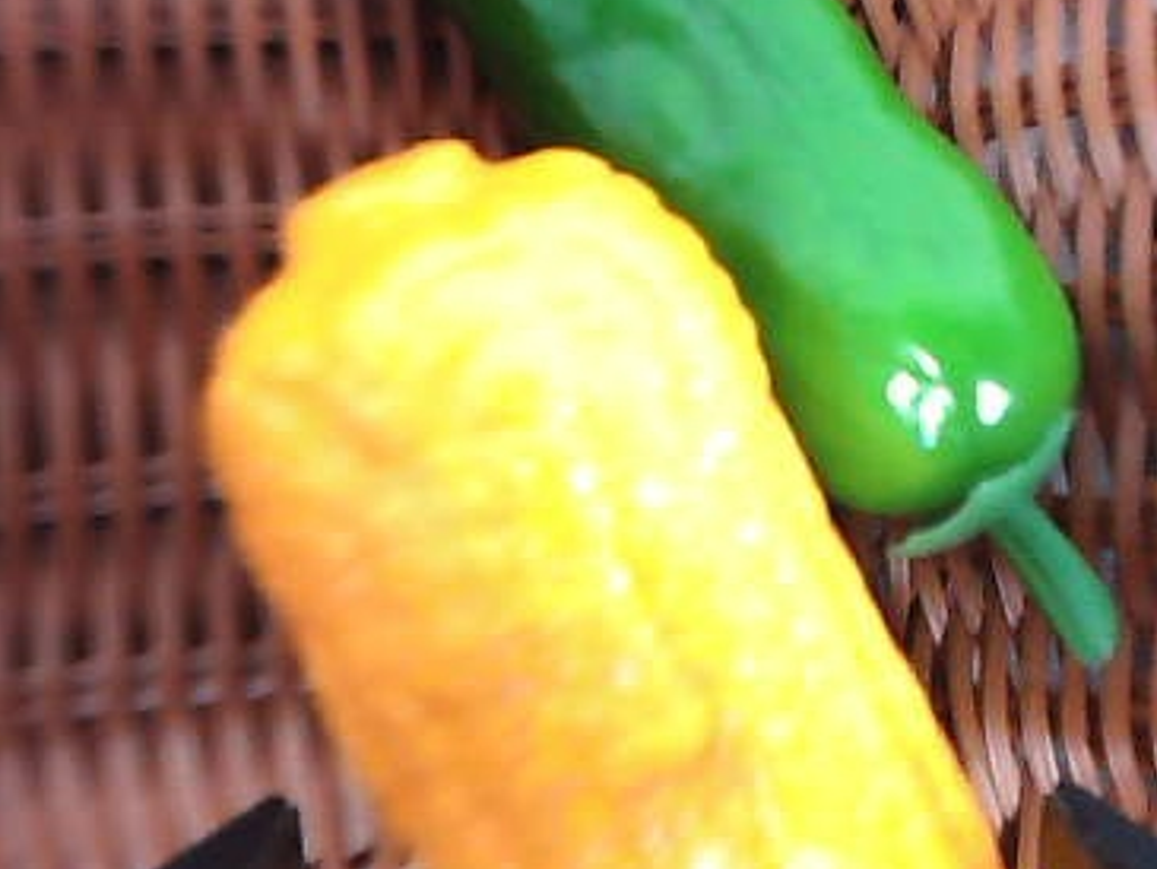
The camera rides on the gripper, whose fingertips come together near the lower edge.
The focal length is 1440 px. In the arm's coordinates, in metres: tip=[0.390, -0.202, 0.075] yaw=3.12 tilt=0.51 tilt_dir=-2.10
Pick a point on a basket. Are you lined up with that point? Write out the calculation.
Basket: at (52, 353)
Going straight down, the gripper lands at: (688, 829)
Gap right in the image: about -0.057 m
Gap up in the image: about 0.046 m
Image right, in the arm's axes = (cos(yaw), sin(yaw)) = (cos(3.12), sin(3.12)) = (-1.000, 0.022)
Image up, in the arm's axes = (-sin(yaw), cos(yaw)) = (-0.022, -1.000)
Move = gap right * image right + gap up * image up = -0.057 * (-1.000, 0.022) + 0.046 * (-0.022, -1.000) = (0.056, -0.047) m
Goal = tip + move = (0.390, -0.202) + (0.056, -0.047) = (0.446, -0.249) m
Distance to move = sqrt(0.056^2 + (-0.047)^2) = 0.073 m
Lined up (within 0.02 m)? 0.073 >= 0.02, so no
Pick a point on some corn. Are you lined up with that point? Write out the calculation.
Corn: at (626, 769)
Going straight down, the gripper lands at: (688, 829)
Gap right in the image: about -0.008 m
Gap up in the image: about 0.007 m
Image right, in the arm's axes = (cos(yaw), sin(yaw)) = (cos(3.12), sin(3.12)) = (-1.000, 0.022)
Image up, in the arm's axes = (-sin(yaw), cos(yaw)) = (-0.022, -1.000)
Move = gap right * image right + gap up * image up = -0.008 * (-1.000, 0.022) + 0.007 * (-0.022, -1.000) = (0.008, -0.007) m
Goal = tip + move = (0.390, -0.202) + (0.008, -0.007) = (0.398, -0.209) m
Distance to move = sqrt(0.008^2 + (-0.007)^2) = 0.011 m
Lined up (within 0.02 m)? 0.011 < 0.02, so yes
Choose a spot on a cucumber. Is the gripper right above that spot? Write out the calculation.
Cucumber: at (717, 71)
Going straight down, the gripper lands at: (688, 829)
Gap right in the image: about 0.005 m
Gap up in the image: about 0.070 m
Image right, in the arm's axes = (cos(yaw), sin(yaw)) = (cos(3.12), sin(3.12)) = (-1.000, 0.022)
Image up, in the arm's axes = (-sin(yaw), cos(yaw)) = (-0.022, -1.000)
Move = gap right * image right + gap up * image up = 0.005 * (-1.000, 0.022) + 0.070 * (-0.022, -1.000) = (-0.007, -0.070) m
Goal = tip + move = (0.390, -0.202) + (-0.007, -0.070) = (0.383, -0.272) m
Distance to move = sqrt((-0.007)^2 + (-0.070)^2) = 0.070 m
Lined up (within 0.02 m)? 0.070 >= 0.02, so no
